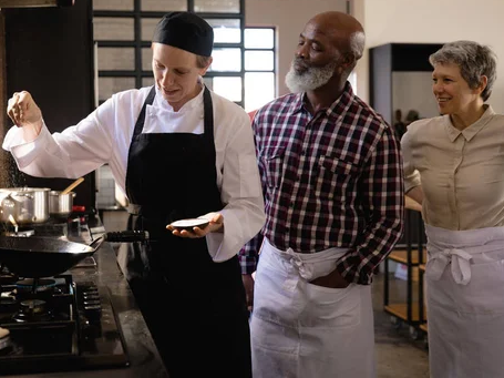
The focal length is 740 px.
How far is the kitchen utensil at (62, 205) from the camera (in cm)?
335.5
